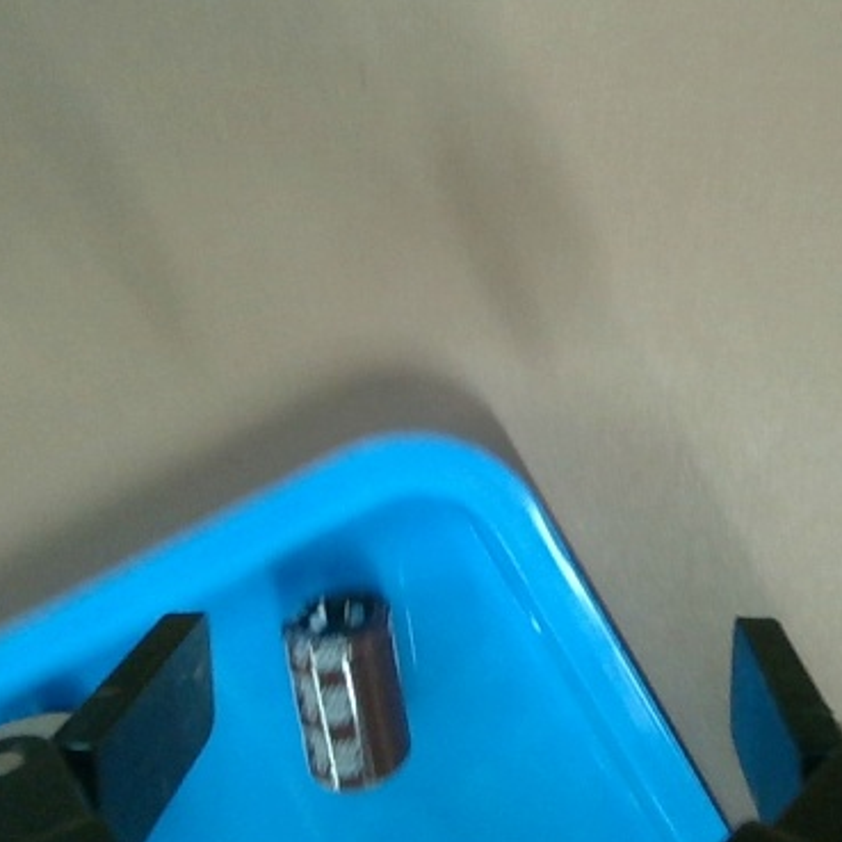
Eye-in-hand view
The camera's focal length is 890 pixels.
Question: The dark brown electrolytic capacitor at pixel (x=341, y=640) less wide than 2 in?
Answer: Yep.

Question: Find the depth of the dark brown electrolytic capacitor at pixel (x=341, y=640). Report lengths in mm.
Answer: 231 mm.

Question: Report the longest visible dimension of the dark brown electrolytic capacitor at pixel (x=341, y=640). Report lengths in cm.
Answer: 5.2 cm.

